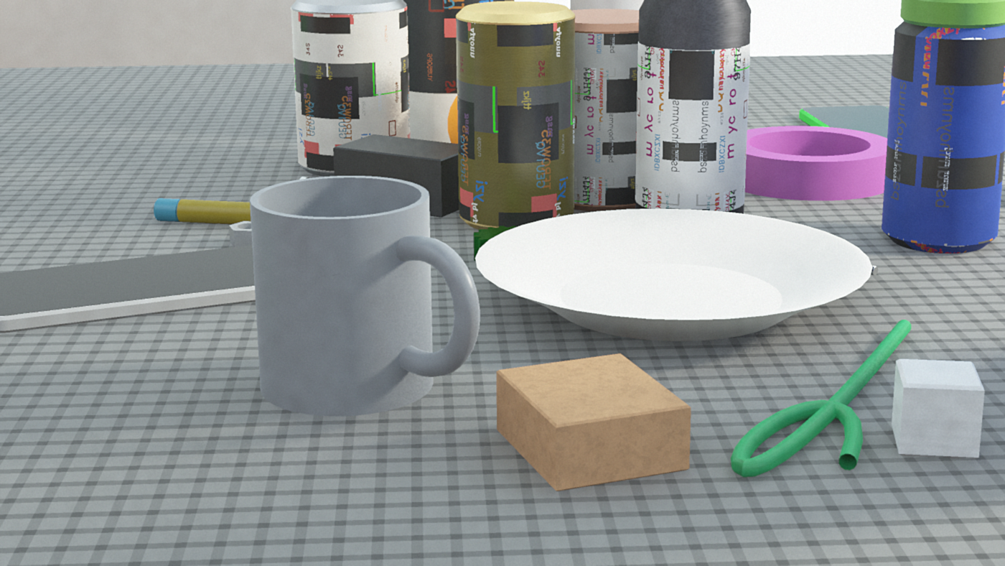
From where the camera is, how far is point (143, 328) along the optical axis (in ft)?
2.418

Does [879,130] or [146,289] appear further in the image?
[879,130]

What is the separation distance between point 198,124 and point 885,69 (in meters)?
0.608

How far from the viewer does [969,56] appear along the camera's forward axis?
2.653ft

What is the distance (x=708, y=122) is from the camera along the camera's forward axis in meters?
0.856

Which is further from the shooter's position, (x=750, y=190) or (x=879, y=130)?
(x=879, y=130)

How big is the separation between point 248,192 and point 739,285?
0.349 meters

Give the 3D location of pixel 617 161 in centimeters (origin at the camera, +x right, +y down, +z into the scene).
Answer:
(6.7, -7.0, 92.2)

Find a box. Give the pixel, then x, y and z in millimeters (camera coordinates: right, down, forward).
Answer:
(592, 421), at (32, 48, 558)

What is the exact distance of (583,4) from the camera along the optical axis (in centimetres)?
109.3

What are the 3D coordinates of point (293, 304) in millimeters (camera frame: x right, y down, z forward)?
(-82, 8, 622)

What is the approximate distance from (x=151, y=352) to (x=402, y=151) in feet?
0.892

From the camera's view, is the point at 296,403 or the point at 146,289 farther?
the point at 146,289

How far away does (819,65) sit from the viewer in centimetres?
142.6

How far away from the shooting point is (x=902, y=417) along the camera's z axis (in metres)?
0.584

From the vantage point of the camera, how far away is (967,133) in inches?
32.29

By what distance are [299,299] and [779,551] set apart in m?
0.214

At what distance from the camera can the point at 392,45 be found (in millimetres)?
1006
